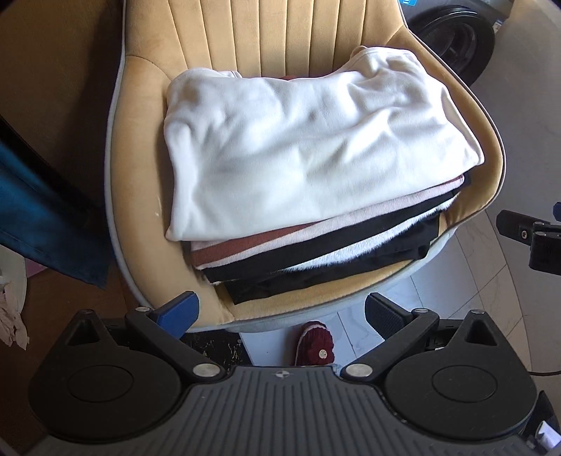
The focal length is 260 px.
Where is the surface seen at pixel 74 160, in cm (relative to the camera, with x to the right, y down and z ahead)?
(-48.9, -16.4, 45.6)

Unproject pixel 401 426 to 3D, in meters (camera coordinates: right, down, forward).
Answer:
(0.026, 0.042, 0.040)

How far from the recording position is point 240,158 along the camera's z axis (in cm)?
24.0

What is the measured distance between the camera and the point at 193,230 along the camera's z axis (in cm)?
23.7

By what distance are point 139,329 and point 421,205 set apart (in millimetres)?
339

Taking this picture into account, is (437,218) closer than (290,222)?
No

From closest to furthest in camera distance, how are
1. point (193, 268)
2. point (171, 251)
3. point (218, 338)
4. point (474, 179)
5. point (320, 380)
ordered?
point (320, 380)
point (171, 251)
point (193, 268)
point (474, 179)
point (218, 338)

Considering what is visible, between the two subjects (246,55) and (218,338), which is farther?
(218,338)

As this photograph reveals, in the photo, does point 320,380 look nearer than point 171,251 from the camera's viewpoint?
Yes

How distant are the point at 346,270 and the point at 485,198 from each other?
0.274 meters

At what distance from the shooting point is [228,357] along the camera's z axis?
2.296 ft

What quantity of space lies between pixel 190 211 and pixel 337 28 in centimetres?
42.1

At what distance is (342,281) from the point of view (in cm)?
36.1

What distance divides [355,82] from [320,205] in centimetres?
18.0

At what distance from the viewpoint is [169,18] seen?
0.251m

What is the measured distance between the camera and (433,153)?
26.6 centimetres

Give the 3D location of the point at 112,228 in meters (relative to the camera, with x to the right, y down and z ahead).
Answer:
(-0.148, -0.002, 0.194)

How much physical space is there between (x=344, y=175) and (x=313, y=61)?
32.8 centimetres

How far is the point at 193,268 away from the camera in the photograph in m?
0.275

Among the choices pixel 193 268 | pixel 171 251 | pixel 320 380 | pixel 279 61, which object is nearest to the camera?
pixel 320 380

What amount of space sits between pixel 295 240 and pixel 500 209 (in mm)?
1159

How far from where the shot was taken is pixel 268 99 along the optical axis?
0.259 m

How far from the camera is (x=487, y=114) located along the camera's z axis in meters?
0.294
